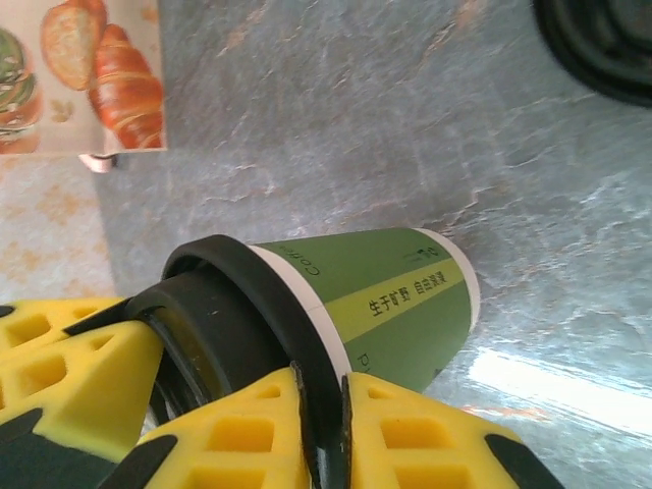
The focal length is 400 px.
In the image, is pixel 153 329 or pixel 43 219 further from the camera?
pixel 43 219

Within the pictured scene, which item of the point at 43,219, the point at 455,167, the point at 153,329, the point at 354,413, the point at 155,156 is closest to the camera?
the point at 354,413

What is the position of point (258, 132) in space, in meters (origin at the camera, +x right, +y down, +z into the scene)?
(-0.048, -0.071, 0.263)

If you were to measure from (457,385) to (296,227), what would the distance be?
130 millimetres

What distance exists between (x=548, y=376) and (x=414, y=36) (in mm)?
153

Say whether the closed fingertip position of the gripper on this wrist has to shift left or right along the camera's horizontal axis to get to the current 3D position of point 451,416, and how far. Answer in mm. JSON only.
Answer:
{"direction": "right", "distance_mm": 21}

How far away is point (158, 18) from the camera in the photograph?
326 millimetres

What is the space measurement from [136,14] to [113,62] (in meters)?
0.042

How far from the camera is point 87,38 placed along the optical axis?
0.951 ft

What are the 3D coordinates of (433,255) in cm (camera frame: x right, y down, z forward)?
(4.2, 0.6, 16.0)

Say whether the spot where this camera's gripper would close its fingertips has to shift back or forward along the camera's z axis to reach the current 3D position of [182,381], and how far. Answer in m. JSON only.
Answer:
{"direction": "forward", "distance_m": 0.026}

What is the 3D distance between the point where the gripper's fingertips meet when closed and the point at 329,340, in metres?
0.014

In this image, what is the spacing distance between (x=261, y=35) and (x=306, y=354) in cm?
21.5

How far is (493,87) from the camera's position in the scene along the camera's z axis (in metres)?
0.153

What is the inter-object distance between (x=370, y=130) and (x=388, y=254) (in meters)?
0.080

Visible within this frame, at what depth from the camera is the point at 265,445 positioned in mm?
69

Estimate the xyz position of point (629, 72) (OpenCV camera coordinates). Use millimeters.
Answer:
(79, -45, 105)

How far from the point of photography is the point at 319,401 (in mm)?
94

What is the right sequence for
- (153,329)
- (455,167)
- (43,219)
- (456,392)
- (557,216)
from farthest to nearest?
(43,219) > (456,392) > (455,167) > (557,216) > (153,329)

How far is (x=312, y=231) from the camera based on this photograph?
24.4 cm

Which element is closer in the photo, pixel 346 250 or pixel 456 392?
pixel 346 250

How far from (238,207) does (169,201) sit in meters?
0.121

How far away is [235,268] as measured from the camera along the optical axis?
0.107m

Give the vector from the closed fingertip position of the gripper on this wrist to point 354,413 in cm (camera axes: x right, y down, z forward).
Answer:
(0.4, -0.5, -2.3)

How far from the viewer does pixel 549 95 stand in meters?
0.140

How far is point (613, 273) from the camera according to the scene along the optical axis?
13.7 cm

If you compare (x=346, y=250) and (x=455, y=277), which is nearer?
(x=346, y=250)
